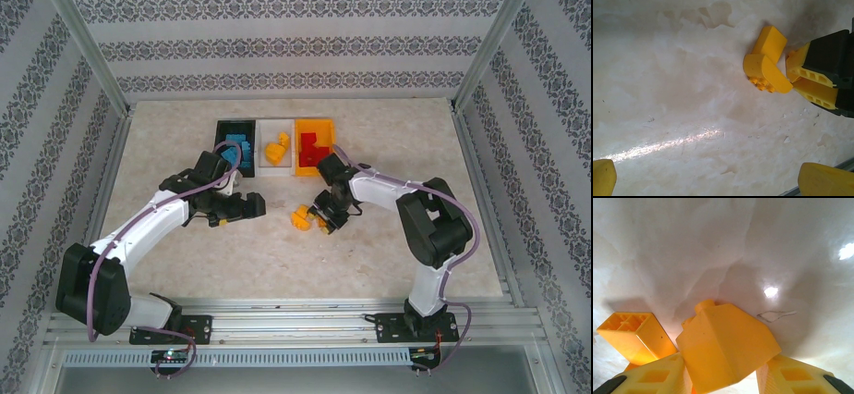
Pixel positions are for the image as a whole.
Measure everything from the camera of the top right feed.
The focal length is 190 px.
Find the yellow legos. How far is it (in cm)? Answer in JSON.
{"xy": [766, 61], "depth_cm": 20.2}
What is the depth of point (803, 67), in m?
0.208
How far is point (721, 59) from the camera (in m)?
0.212
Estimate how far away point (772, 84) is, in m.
0.214
